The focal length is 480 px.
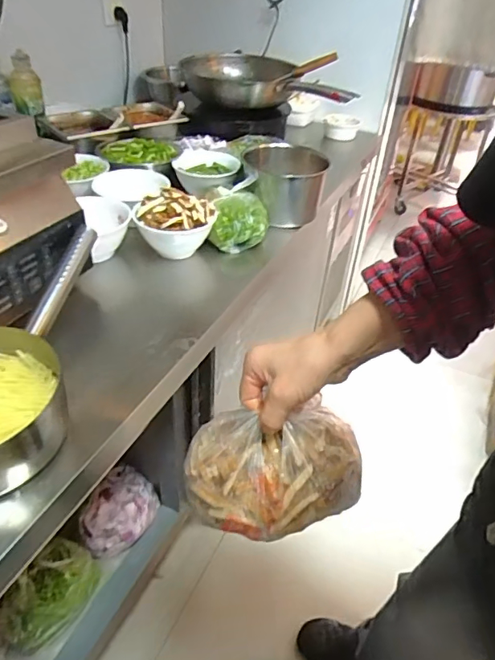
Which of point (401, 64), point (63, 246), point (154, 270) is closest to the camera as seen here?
point (63, 246)

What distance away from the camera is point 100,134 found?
1.054 meters

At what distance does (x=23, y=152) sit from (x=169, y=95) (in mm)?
1066

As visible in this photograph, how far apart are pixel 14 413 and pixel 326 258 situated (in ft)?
3.612

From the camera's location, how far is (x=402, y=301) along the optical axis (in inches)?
15.50

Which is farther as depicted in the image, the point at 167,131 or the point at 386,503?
the point at 386,503

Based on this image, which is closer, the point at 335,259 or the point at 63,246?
the point at 63,246

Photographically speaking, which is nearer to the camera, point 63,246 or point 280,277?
point 63,246

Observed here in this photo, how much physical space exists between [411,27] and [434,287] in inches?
55.77

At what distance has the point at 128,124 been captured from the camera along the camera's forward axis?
1095mm

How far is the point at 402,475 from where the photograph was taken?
1536 millimetres

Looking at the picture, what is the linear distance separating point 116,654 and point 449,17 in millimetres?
1884

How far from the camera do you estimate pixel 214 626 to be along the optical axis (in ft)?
3.680

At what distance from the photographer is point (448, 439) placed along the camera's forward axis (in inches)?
62.54

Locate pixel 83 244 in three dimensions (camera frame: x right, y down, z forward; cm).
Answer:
(-22.8, -11.9, 66.8)

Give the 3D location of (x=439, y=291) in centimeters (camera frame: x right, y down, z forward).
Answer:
(15.4, -3.1, 38.5)

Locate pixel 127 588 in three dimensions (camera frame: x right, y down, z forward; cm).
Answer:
(-25.1, 53.9, 100.3)

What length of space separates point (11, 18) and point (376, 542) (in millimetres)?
1674

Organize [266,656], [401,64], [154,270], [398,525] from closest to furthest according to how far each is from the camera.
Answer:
1. [154,270]
2. [266,656]
3. [398,525]
4. [401,64]

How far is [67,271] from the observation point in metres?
0.636

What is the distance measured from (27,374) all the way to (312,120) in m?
1.268

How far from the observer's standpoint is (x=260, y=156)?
1.040 metres

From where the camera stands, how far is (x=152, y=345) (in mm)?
667
